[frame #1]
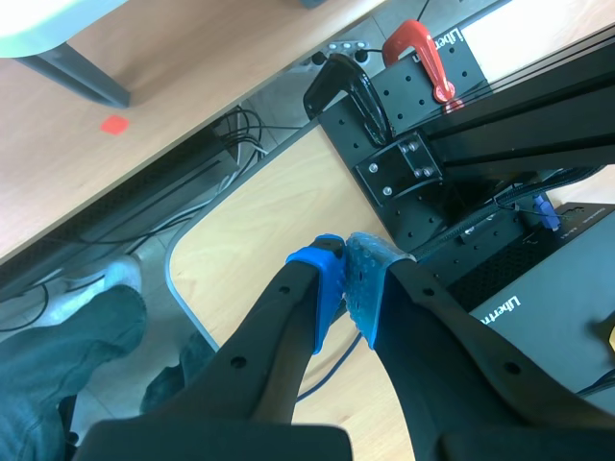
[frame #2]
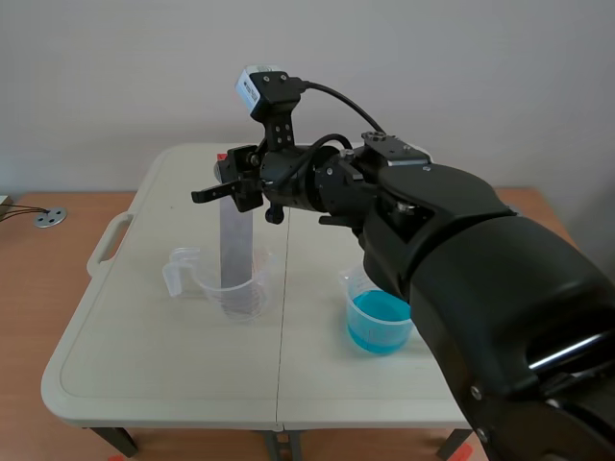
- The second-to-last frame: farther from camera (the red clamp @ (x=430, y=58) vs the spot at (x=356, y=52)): The spot at (x=356, y=52)
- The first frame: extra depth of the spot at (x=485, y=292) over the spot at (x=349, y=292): 25.6 cm
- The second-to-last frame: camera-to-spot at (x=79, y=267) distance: 101.2 cm
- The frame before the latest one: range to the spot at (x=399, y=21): 107.5 cm
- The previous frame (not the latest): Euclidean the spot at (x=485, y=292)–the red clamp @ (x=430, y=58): 25.6 cm
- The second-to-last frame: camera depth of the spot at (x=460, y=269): 44.7 cm
